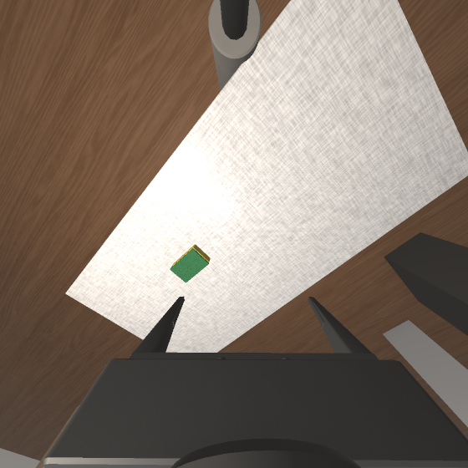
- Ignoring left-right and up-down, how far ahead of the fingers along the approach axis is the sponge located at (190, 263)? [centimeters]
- approx. 25.2 centimeters
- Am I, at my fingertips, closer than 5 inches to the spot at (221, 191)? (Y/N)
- N
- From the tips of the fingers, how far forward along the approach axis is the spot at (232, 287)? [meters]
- approx. 0.282 meters
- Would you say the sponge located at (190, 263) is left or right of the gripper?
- left
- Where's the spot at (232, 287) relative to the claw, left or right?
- left
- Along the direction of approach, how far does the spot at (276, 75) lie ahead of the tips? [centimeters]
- approx. 28.8 centimeters
